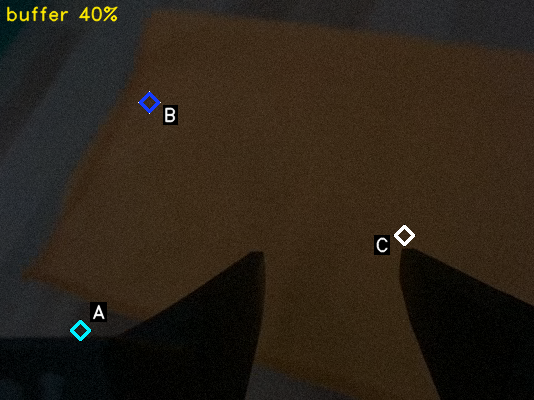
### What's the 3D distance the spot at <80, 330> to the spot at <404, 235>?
Straight line: 0.149 m.

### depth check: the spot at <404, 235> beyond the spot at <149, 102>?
No

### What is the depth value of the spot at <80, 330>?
Roughly 0.169 m from the viewpoint.

